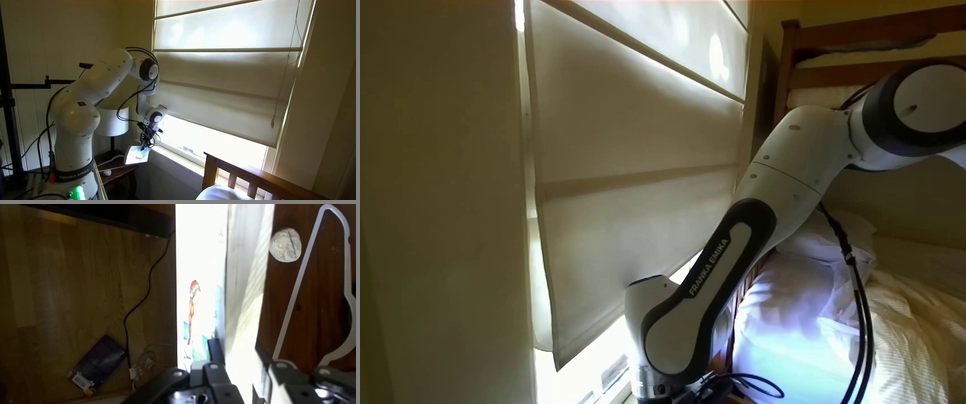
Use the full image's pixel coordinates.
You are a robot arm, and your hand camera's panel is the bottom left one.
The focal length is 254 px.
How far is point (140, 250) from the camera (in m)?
0.932
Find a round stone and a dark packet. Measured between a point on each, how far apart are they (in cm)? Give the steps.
Round stone: pixel (286, 245), depth ≈ 44.9 cm
Dark packet: pixel (99, 364), depth ≈ 88.4 cm
Difference across the image ≈ 56.0 cm
Depth difference = 88.4 − 44.9 = 43.5 cm
Straight-line distance = √(difference across the image² + depth difference²) = √(56.0² + 43.5²) = 70.9 cm
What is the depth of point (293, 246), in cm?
45.1
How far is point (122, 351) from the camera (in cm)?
90.1
